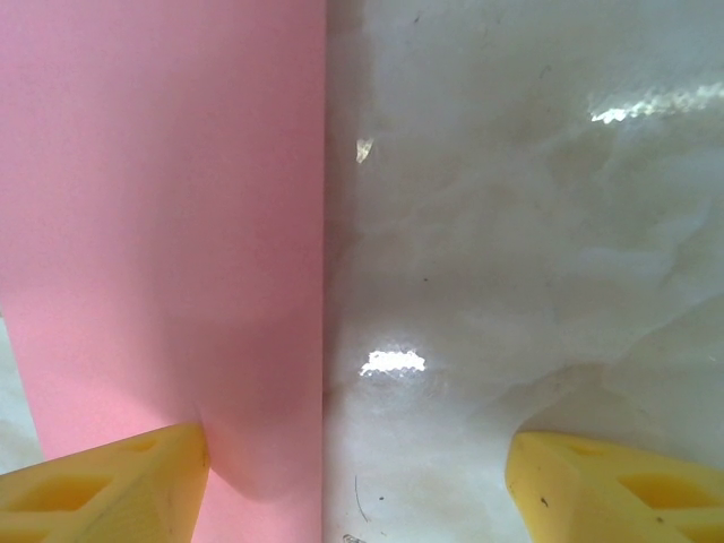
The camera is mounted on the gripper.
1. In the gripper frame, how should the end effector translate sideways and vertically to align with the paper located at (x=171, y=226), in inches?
Left 1.4in / up 1.7in
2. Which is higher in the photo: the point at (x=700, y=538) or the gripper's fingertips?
The gripper's fingertips
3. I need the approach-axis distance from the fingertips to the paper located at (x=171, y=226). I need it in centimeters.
About 1.1cm
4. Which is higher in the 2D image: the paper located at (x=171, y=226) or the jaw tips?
The paper located at (x=171, y=226)
